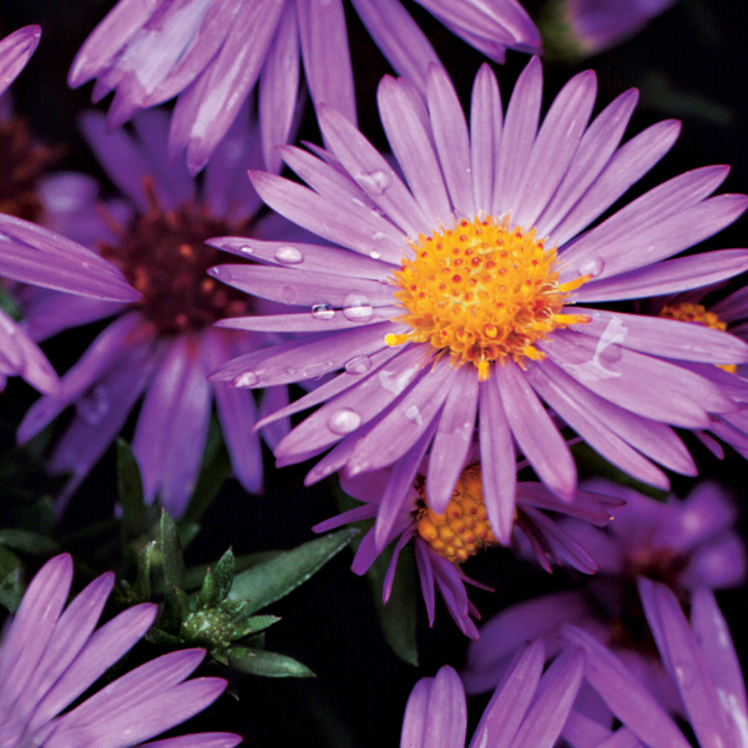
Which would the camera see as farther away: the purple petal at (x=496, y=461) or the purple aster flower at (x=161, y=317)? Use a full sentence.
Of the two, the purple petal at (x=496, y=461) and the purple aster flower at (x=161, y=317), the farther is the purple aster flower.
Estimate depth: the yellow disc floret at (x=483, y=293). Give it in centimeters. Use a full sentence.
From where the picture was taken, the yellow disc floret at (x=483, y=293) is about 8.7 centimeters away.
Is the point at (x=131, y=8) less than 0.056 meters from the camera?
no
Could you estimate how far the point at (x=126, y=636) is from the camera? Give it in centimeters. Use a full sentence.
The range from the camera to the point at (x=126, y=636) is 8.3 centimeters.
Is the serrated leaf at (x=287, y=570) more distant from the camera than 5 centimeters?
yes
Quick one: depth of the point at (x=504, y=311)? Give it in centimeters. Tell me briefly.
The point at (x=504, y=311) is at a depth of 8.6 centimeters.
